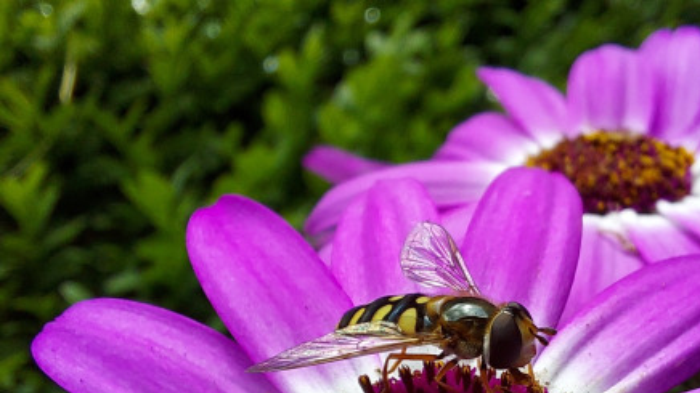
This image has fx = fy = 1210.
the purple daisy seen at 681,172 depth: 89 millimetres
pixel 517,119 depth: 99 millimetres
the hoverfly depth: 65 millimetres
pixel 15,276 depth: 117 millimetres
pixel 408,263 depth: 70 millimetres
pixel 296,286 depth: 68 millimetres
